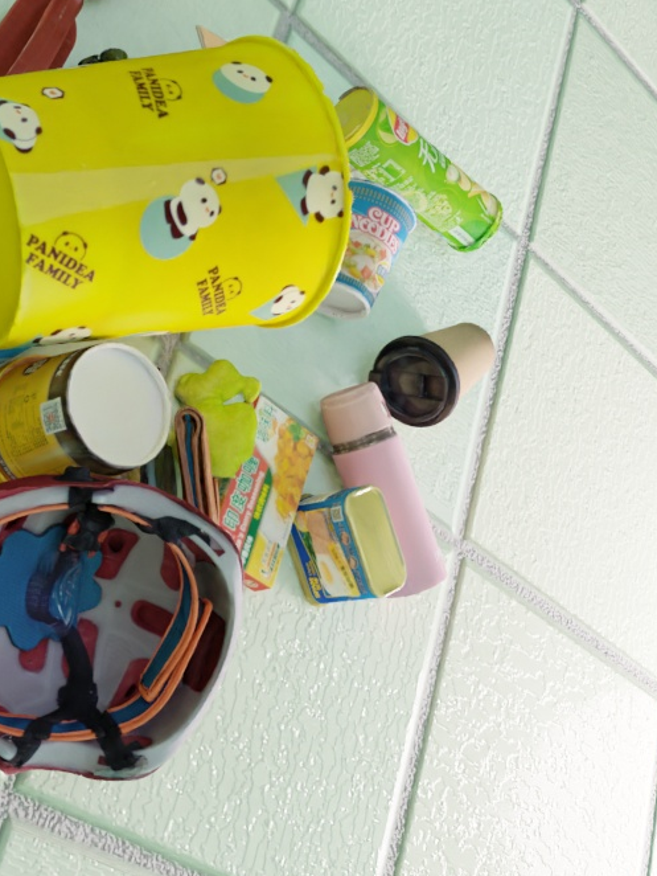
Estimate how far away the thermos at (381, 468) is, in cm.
115.0
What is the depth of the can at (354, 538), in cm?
108.2
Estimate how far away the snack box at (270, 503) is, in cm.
106.5
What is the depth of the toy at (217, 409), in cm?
103.5
